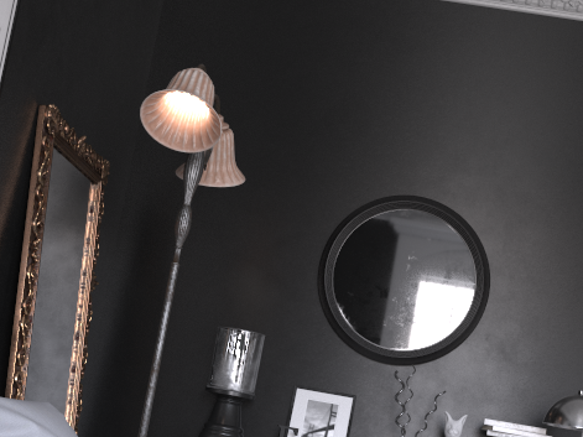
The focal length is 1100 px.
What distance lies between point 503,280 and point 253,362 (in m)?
1.42

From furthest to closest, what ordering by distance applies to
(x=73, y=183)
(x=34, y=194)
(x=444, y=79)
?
(x=444, y=79), (x=73, y=183), (x=34, y=194)

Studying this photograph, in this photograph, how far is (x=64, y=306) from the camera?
5.05 meters

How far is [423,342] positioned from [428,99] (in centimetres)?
134

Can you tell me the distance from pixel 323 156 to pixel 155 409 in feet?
5.44

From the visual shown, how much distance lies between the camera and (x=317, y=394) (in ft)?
19.0

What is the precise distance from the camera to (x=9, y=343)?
183 inches

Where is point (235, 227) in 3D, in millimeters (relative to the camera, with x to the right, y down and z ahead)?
(-305, 50, 6051)

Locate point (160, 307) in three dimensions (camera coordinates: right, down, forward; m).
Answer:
(-0.72, 0.49, 5.99)

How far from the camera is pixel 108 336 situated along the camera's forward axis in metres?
5.98

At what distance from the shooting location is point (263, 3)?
6300mm

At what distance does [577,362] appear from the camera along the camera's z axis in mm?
5751

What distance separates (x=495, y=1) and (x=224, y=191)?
5.95 feet

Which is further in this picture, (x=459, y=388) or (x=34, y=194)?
(x=459, y=388)

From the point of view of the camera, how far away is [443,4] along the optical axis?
622 cm

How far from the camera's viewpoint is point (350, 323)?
5859mm

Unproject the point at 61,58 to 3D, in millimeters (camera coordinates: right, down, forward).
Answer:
(-984, -677, 4811)

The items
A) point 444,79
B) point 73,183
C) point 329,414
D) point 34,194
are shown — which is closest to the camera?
point 34,194

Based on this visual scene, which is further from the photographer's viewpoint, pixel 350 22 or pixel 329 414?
pixel 350 22

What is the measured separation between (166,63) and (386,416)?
232 cm

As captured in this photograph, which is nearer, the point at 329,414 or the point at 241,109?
the point at 329,414

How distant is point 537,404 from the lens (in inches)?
225

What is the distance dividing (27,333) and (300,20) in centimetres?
262
